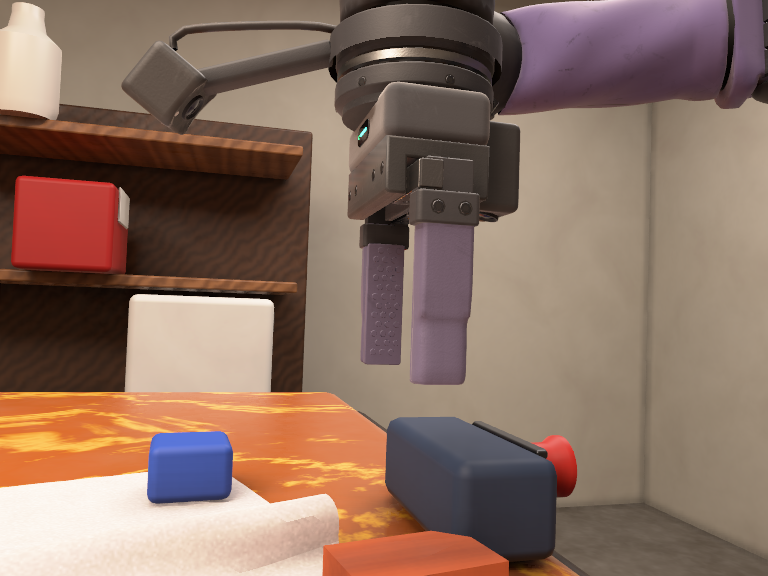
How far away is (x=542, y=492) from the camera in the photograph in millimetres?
298

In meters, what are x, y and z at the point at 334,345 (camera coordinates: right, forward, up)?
(-0.203, 2.548, -0.236)

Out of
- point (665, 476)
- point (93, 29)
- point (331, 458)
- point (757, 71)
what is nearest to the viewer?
point (757, 71)

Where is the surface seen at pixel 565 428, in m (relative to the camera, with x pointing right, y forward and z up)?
(0.826, 2.824, -0.639)

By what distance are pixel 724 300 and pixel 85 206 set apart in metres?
2.35

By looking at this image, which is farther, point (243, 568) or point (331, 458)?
point (331, 458)

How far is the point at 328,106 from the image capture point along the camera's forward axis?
8.418 feet

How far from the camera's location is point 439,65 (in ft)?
0.73

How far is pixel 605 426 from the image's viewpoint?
2880mm

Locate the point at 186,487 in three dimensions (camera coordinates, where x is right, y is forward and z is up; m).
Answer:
(-0.120, 0.377, -0.121)

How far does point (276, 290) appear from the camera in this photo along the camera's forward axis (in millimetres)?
1693

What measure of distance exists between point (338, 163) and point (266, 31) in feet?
1.96

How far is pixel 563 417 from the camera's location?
2.82 m

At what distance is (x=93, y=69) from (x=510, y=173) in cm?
249.9

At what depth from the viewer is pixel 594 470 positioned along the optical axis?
2.86m

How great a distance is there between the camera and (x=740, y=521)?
2393 millimetres

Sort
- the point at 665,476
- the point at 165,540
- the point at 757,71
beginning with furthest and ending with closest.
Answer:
the point at 665,476 > the point at 757,71 > the point at 165,540

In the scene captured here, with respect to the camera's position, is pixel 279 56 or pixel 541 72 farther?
pixel 541 72

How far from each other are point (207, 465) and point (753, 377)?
250.8 centimetres

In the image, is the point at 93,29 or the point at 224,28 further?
the point at 93,29

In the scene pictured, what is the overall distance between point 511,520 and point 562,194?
2720mm

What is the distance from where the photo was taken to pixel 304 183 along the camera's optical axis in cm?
205.8

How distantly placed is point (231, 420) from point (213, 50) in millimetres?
2150
